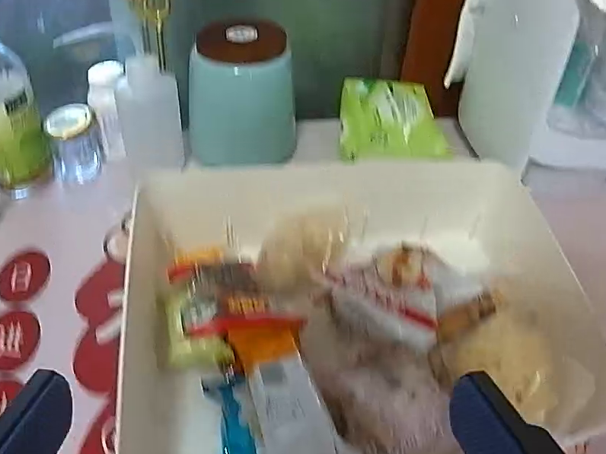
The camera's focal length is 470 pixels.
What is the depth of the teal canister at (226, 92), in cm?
45.2
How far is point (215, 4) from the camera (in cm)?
46.4
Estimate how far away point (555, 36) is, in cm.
31.4
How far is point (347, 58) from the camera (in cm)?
54.5
